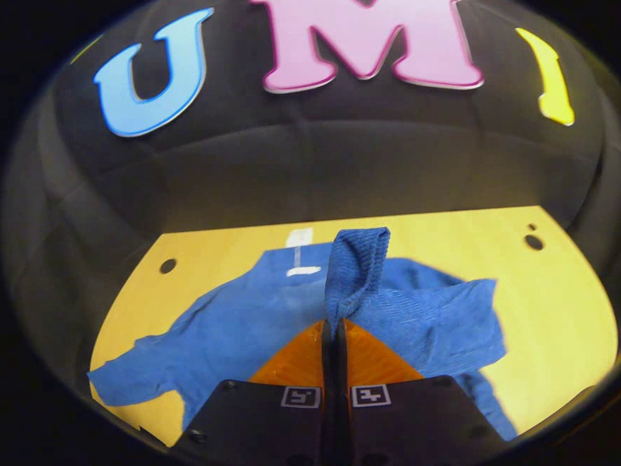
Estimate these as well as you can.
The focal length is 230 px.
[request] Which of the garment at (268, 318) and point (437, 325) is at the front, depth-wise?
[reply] Point (437, 325)
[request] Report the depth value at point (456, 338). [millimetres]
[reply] Around 201mm
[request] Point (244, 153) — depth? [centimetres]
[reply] Around 37cm
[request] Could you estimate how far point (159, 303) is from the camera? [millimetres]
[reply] Around 365mm
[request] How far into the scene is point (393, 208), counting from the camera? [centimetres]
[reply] Around 46cm
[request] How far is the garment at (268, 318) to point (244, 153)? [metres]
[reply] Around 0.32m
